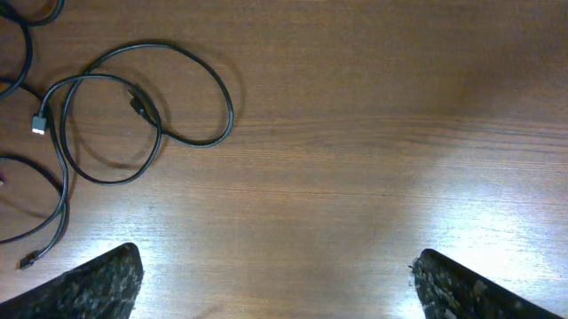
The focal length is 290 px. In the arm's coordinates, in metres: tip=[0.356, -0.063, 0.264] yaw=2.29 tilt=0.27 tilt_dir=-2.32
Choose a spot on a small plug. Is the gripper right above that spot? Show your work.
Small plug: at (38, 120)
Spot straight below the gripper: (290, 146)
Error right in the picture ~ -0.316 m
Error up in the picture ~ 0.031 m
Picture right, in the arm's axes = (cos(yaw), sin(yaw)) = (cos(2.29), sin(2.29)) = (-0.659, 0.752)
Picture up, in the arm's axes = (-sin(yaw), cos(yaw)) = (-0.752, -0.659)
Move = error right * picture right + error up * picture up = -0.316 * (-0.659, 0.752) + 0.031 * (-0.752, -0.659) = (0.185, -0.258) m
New position = tip + move = (0.356, -0.063) + (0.185, -0.258) = (0.541, -0.321) m
Distance to move = sqrt(0.185**2 + (-0.258)**2) = 0.317 m
Lined up (within 0.02 m)? 0.317 >= 0.02, so no
